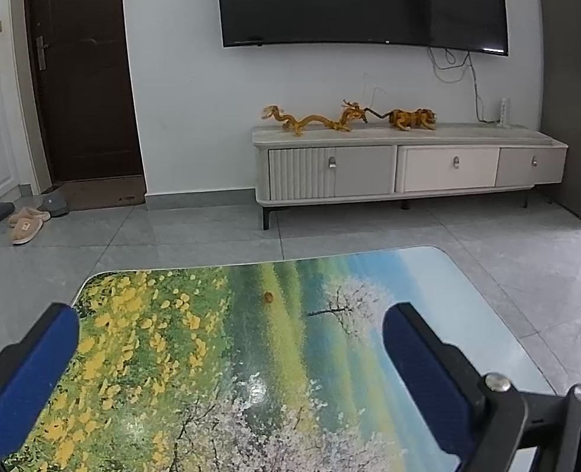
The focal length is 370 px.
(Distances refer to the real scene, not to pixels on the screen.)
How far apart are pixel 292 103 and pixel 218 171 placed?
0.522 metres

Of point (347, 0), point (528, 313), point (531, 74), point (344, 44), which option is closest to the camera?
point (528, 313)

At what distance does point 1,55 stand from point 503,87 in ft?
10.748

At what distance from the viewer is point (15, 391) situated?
6.3 centimetres

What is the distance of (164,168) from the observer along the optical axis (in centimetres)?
180.5

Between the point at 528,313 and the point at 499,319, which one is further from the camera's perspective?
the point at 528,313

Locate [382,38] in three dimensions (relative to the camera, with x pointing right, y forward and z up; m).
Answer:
(0.482, 1.547, 0.935)

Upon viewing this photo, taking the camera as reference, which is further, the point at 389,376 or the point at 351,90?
the point at 351,90

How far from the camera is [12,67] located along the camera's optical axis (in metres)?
1.721

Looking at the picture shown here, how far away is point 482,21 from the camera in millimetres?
1524

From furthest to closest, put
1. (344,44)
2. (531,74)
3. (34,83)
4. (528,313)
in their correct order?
(34,83) → (531,74) → (344,44) → (528,313)

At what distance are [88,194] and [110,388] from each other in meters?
2.121

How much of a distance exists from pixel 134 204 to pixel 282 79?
1.093 metres

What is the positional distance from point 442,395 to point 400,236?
1593mm

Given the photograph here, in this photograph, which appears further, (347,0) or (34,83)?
(34,83)

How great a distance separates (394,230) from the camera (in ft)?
5.416

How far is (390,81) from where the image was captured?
1.693m

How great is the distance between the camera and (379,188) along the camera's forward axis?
1.651 metres

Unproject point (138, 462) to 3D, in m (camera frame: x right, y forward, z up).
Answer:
(-0.127, 0.264, -0.212)

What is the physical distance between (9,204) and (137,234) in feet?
3.593

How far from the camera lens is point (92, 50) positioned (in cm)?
196.0

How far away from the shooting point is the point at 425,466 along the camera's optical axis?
0.263 metres

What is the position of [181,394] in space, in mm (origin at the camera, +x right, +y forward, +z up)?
(-107, 343, -169)
